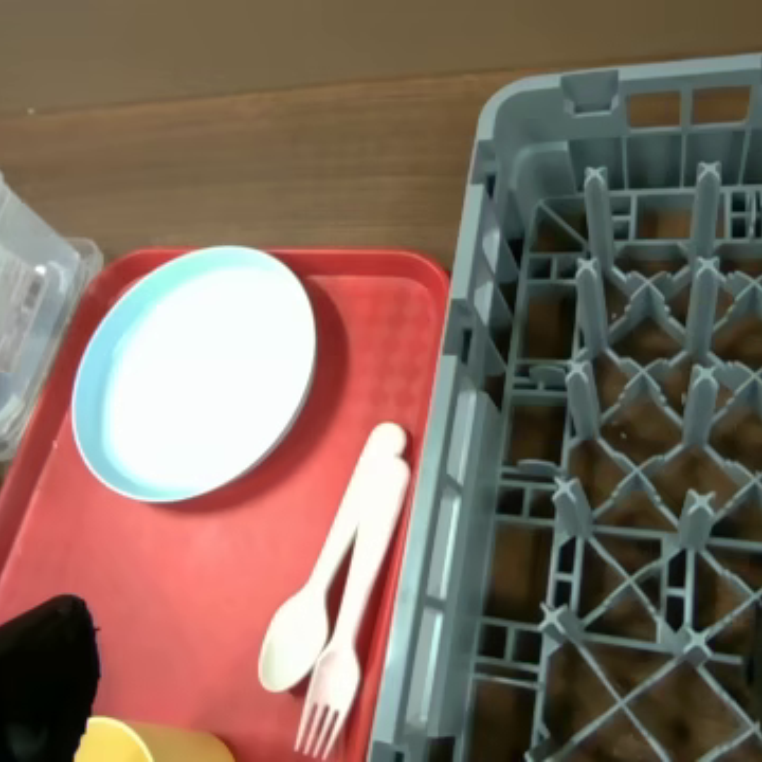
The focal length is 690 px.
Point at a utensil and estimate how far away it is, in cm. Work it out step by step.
Position in the image: (297, 631)
Edge pixels: (269, 690), (401, 427)
Size in the image = √((401 - 269)² + (690 - 427)²) = 294 px
True size ≈ 15.6 cm
Depth = focal length · true size / size in the image = 690 · 15.6 / 294 = 36.6 cm
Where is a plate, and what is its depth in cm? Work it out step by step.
Position in the image: (195, 373)
Edge pixels: (95, 474), (294, 275)
Size in the image = √((294 - 95)² + (474 - 275)²) = 281 px
True size ≈ 18.3 cm
Depth = focal length · true size / size in the image = 690 · 18.3 / 281 = 44.9 cm
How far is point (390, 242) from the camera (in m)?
0.471
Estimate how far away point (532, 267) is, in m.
0.413
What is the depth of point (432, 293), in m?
0.437
